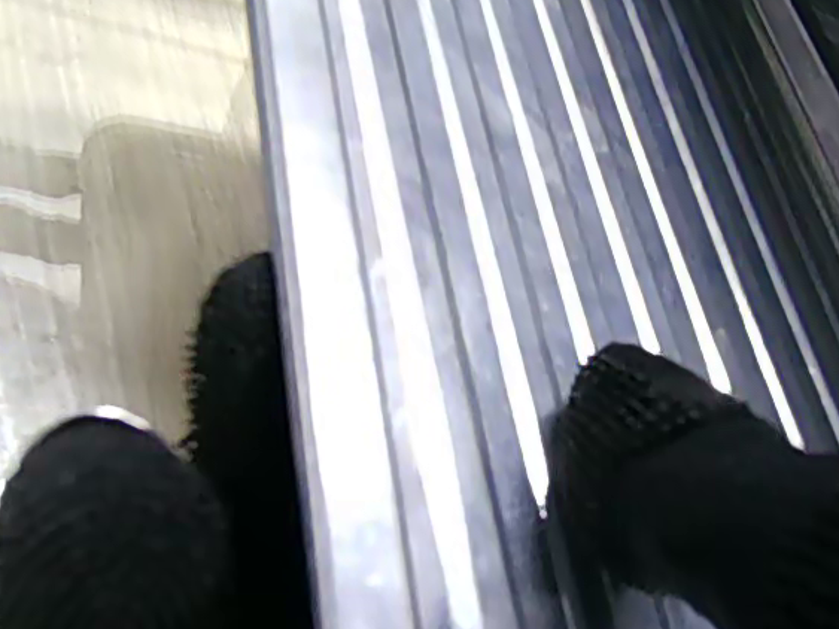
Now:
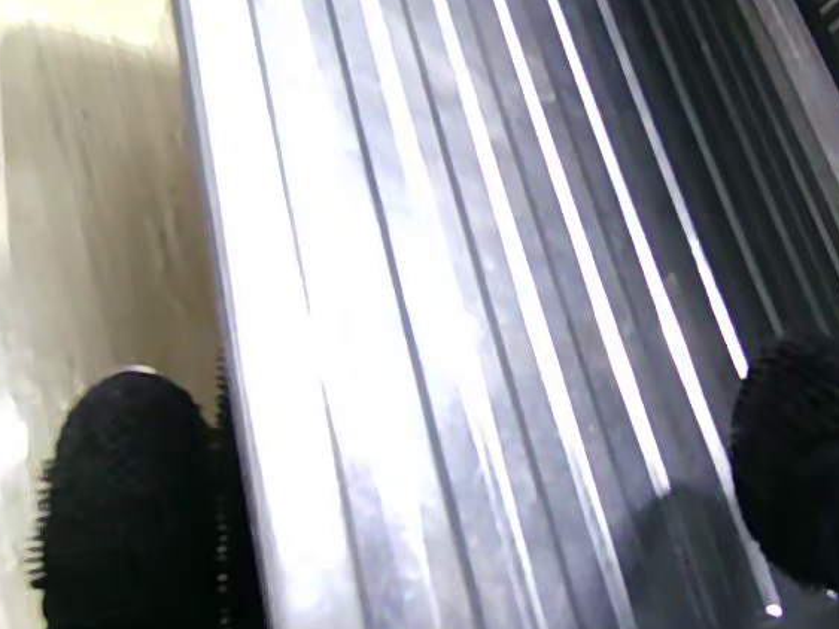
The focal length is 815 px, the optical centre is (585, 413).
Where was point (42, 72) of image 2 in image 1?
[184, 169]
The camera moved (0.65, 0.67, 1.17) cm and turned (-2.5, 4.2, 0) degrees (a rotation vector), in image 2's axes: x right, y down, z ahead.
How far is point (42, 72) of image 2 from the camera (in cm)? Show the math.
In image 1: (184, 169)
Lens distortion: small
Corrected for the turn = (184, 169) rotated by (2.5, -4.2, 0) degrees = (100, 119)
Disparity in x = 100 - 42 = 58 px
Pixels from centre = 100 - 585 = -485 px
Depth = (focal length * move right - pixels from centre * move ahead) / disparity = (815 * 0.65 - (-485) * 1.17) / 58 = (529.75 - (-567.45)) / 58 = 1097.2 / 58 = 18.9 cm
